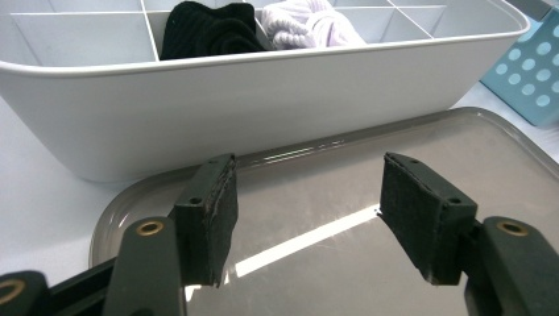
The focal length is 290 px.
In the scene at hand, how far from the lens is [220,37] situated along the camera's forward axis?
5.53 inches

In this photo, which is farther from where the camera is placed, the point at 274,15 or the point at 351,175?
the point at 351,175

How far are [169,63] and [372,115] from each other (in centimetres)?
13.7

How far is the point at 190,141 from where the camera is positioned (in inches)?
5.62

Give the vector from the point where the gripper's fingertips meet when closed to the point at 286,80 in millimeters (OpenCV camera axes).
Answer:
(-7, -43, 18)

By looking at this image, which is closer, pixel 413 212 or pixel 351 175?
pixel 413 212

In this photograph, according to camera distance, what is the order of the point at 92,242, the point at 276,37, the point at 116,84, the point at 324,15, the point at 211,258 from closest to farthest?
the point at 211,258, the point at 116,84, the point at 92,242, the point at 276,37, the point at 324,15

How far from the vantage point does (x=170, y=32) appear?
158 mm

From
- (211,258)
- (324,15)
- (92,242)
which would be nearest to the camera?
(211,258)

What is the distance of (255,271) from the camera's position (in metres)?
0.14

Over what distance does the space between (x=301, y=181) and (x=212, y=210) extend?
10.6 centimetres

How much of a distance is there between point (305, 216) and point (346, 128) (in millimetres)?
71

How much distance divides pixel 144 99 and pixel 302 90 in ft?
0.23

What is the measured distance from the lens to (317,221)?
0.524 feet

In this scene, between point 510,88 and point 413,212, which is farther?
point 510,88

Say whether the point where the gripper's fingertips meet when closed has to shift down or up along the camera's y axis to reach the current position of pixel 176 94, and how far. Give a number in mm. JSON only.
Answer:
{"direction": "up", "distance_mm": 33}

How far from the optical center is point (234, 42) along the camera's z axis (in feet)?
0.45

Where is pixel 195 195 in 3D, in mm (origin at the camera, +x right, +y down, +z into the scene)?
(-21, 9, 71)

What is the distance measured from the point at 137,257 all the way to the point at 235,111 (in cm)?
9.1

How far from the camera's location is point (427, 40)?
0.15 m

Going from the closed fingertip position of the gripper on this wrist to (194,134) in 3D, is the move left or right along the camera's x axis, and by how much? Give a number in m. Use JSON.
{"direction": "left", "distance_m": 0.051}

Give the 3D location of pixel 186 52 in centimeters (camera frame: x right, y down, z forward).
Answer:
(-5.0, -5.7, 15.3)

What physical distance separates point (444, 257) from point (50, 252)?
6.16 inches

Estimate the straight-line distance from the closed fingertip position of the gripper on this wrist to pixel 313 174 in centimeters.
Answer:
6.7

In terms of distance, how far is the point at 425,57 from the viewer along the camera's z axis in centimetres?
15.9

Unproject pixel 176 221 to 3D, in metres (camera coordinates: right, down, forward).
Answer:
(-0.024, 0.015, 0.067)

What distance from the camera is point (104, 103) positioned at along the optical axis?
106mm
